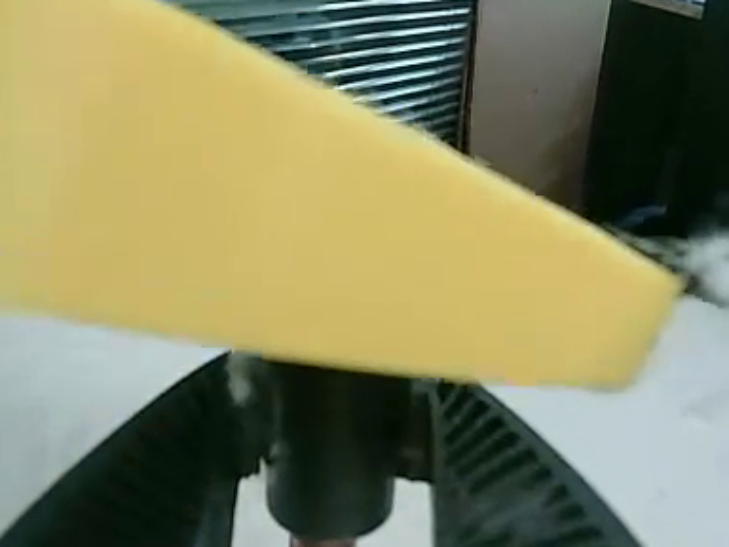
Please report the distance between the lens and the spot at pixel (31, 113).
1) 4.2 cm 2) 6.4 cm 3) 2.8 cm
2) 6.4 cm
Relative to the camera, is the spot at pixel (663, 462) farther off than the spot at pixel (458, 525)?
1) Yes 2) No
1) Yes
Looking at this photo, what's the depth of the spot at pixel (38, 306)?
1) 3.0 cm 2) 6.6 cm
2) 6.6 cm
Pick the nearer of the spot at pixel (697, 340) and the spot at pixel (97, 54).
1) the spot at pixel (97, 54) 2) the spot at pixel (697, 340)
1) the spot at pixel (97, 54)
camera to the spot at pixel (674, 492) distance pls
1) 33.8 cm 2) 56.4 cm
1) 33.8 cm
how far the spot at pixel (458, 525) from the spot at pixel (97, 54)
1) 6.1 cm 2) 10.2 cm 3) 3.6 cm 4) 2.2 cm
1) 6.1 cm
